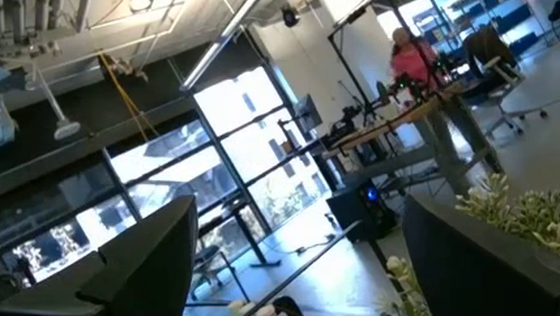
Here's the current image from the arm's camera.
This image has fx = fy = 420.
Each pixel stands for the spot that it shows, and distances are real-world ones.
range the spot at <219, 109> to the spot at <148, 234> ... 4.44 metres
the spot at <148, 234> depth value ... 0.08 metres
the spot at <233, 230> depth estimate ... 4.21 metres
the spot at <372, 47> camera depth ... 4.55 metres
